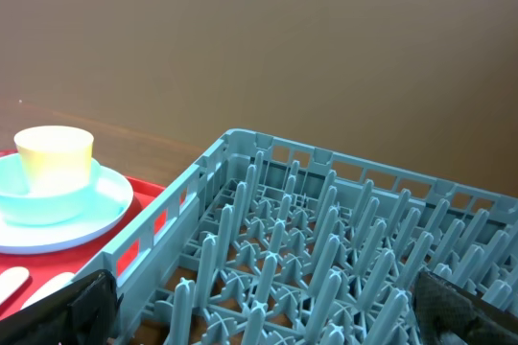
How far laterally do the gripper fingers have to travel to be aligned with the white spoon seen at (12, 278)? Give it in millimeters. No need to be exact. Tell me briefly.
=> Around 227mm to the left.
Do I correct left or right to get aligned with the cup seen at (55, 147)? Tell me briefly.
=> left
Distance the end effector must still advance to draw level with the white spoon seen at (12, 278)? Give it in millimeters. No need to be exact. Tell me briefly.
=> I'd say 138mm.
